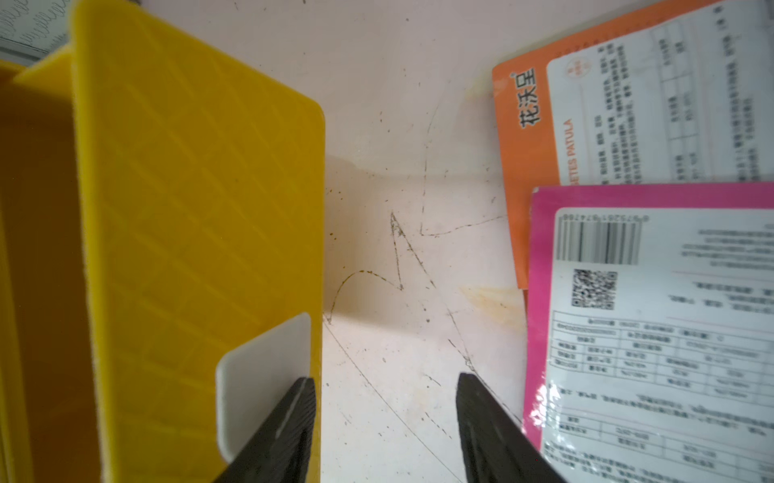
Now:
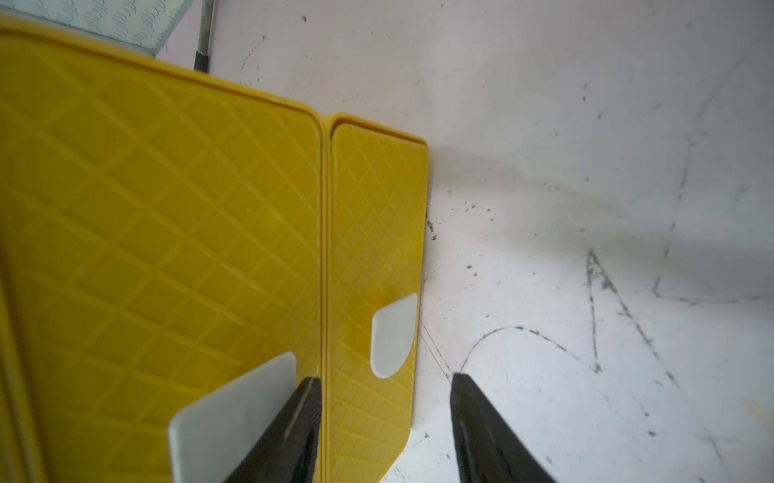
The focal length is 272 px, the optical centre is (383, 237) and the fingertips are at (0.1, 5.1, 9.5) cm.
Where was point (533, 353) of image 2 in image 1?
[370, 287]
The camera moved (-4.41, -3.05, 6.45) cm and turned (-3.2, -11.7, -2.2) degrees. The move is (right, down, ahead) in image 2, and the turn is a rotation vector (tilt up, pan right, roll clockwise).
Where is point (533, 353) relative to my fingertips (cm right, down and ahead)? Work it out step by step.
In image 1: (370, 287)
Lens distortion: small
With the camera's turn undone = (370, 287) rotated by (3.2, 11.7, 2.2) degrees = (424, 272)
Disparity in x = 424 - 533 = -109 px
Pixels from centre = 424 - 383 = 41 px
Depth = (focal length * move right - pixels from centre * move ahead) / disparity = (272 * (-4.41) - 41 * 6.45) / (-109) = (-1199.52 - 264.45) / (-109) = -1463.97 / (-109) = 13.4 cm
Right of the camera ≈ 7.4 cm
Down from the camera ≈ 5.4 cm
From the fingertips = (right, down, depth) - fingertips = (7.4, 5.4, 13.4) - (0.1, 5.1, 9.5) = (7.3, 0.3, 3.9) cm
Would closing now pinch that exact spot? no
